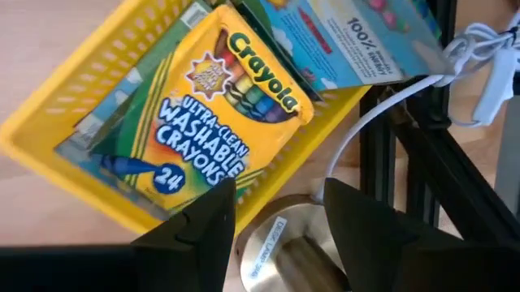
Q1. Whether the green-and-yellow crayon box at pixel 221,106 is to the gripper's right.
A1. no

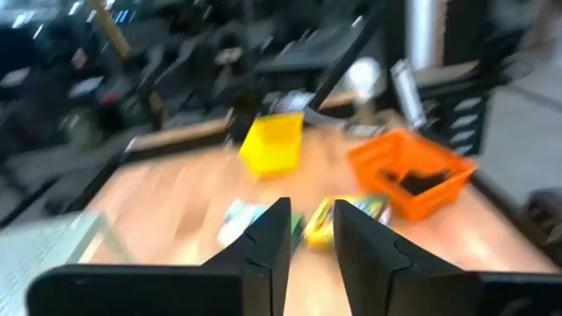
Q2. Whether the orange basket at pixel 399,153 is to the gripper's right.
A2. yes

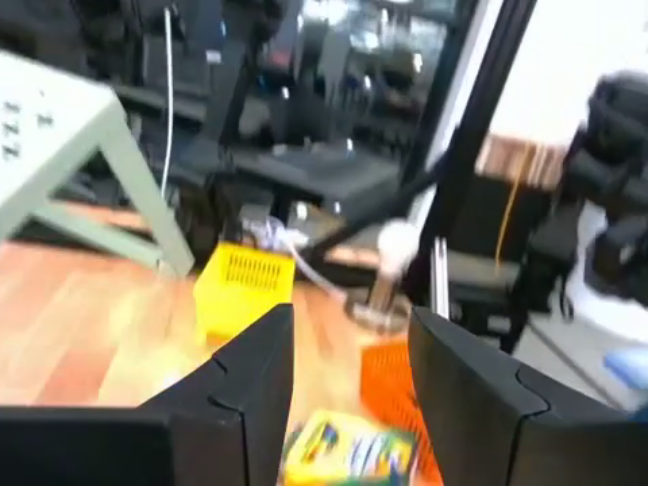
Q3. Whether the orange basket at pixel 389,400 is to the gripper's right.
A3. yes

